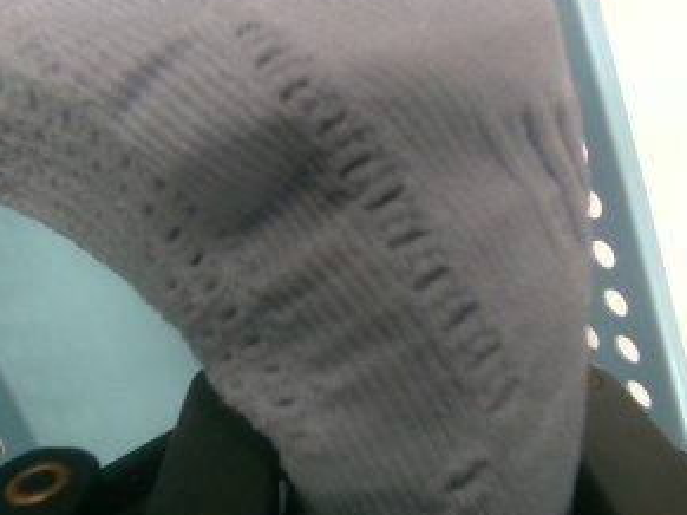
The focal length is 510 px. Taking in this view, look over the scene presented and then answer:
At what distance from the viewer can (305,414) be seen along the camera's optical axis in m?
0.063

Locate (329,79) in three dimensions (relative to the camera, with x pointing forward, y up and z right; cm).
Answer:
(5.6, 1.9, -0.2)

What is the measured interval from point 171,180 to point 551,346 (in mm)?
50

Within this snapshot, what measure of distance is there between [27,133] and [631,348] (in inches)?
6.04

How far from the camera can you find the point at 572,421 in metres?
0.066

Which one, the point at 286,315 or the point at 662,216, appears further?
the point at 662,216

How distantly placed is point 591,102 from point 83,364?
187mm

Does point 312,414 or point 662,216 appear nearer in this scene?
point 312,414

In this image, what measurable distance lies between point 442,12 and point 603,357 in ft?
0.416

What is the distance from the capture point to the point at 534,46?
6.7 centimetres

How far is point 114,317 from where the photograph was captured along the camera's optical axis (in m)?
0.188

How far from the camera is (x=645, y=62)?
219 millimetres

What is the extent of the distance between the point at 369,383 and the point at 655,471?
0.120 feet

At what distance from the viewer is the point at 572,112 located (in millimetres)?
70

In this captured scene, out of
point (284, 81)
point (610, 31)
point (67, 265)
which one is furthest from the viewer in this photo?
point (610, 31)

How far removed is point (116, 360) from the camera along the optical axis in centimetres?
19.1

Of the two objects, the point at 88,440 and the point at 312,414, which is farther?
the point at 88,440

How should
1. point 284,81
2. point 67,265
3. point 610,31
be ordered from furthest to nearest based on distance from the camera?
point 610,31 → point 67,265 → point 284,81

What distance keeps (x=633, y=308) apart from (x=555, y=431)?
0.307 feet

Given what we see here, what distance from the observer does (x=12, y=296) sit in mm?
180

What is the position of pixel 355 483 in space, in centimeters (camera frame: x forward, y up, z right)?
(6.2, -2.7, 0.1)

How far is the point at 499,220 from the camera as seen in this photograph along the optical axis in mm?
61

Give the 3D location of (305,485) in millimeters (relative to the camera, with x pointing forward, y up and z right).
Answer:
(64, -29, -5)
